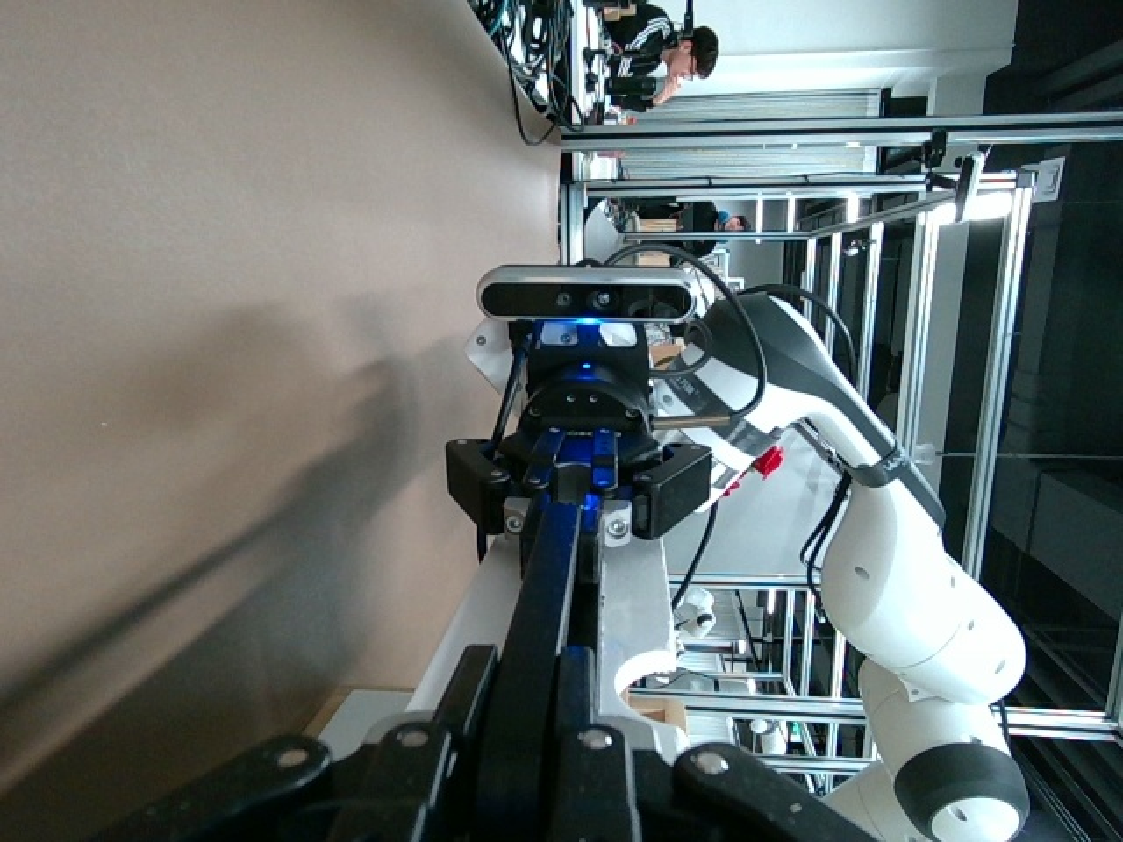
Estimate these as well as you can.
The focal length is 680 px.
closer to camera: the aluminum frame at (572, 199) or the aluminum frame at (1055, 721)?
the aluminum frame at (1055, 721)

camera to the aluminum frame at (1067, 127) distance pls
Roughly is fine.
~115 cm

